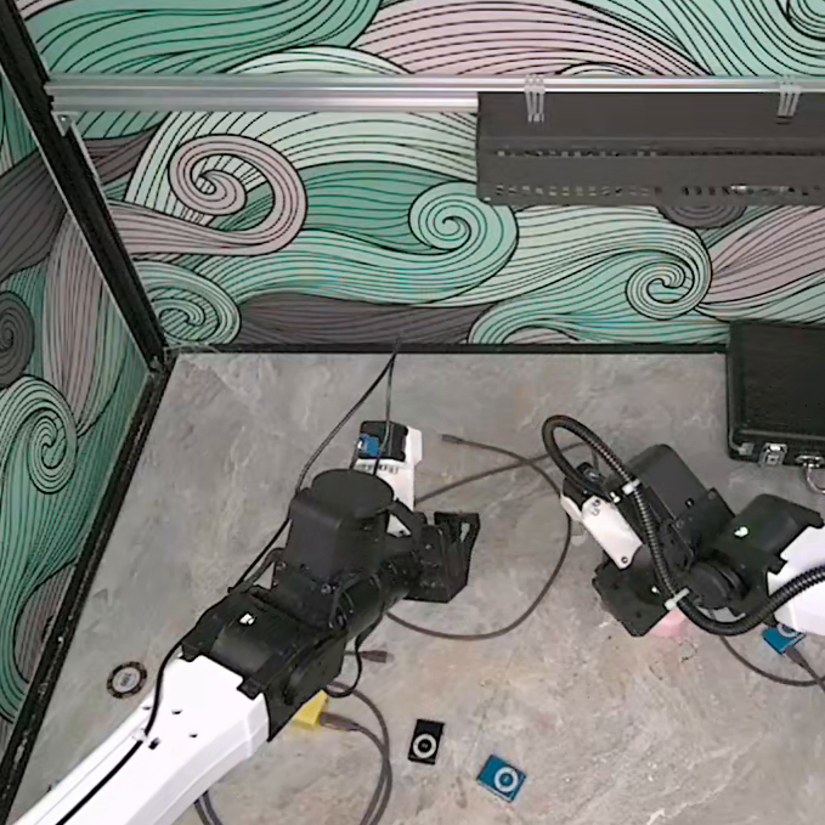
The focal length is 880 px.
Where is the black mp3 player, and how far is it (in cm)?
(428, 734), 87.7 cm
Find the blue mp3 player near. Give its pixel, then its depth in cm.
(506, 780), 84.9 cm
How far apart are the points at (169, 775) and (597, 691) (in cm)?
52.2
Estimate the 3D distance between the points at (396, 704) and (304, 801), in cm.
12.5
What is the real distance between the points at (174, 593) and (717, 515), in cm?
64.7
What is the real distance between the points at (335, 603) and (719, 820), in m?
0.474
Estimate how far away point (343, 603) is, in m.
0.613
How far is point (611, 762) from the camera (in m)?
0.873
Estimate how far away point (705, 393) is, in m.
1.194
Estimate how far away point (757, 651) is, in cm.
94.9
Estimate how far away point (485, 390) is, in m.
1.194
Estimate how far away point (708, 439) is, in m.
1.154
